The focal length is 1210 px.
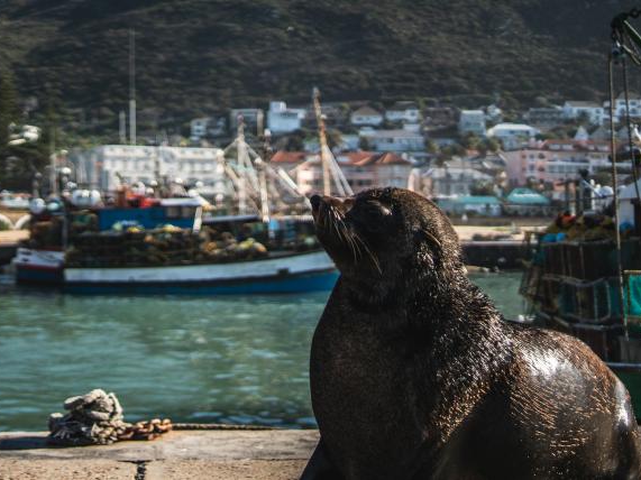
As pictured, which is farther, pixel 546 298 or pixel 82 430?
pixel 546 298

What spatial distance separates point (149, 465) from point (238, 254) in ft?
112

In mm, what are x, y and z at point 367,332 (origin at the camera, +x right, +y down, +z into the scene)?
(122, 240, 3131)

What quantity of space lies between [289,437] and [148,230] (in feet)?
118

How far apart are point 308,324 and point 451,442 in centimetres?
2458

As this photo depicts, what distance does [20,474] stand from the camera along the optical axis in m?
5.14

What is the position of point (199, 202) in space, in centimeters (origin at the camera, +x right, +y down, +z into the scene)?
(-429, -133, 4288)

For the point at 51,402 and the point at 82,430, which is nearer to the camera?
the point at 82,430

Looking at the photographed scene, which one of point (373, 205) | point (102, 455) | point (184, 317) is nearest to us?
point (373, 205)

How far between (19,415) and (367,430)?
11.7 m

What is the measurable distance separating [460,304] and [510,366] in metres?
0.27

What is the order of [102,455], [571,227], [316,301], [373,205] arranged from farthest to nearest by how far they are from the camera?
1. [316,301]
2. [571,227]
3. [102,455]
4. [373,205]

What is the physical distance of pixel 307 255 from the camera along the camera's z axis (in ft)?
128

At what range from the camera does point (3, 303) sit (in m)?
33.9

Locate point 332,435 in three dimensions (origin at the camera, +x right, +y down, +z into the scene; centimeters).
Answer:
(3, 53, 326)

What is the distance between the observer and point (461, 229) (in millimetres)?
70139

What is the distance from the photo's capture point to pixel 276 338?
2459cm

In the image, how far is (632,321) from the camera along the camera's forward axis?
1123 centimetres

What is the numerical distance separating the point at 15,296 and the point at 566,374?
114ft

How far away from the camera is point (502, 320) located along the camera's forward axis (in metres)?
3.47

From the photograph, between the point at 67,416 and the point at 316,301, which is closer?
the point at 67,416

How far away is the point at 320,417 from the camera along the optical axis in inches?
129

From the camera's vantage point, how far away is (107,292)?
3954 centimetres
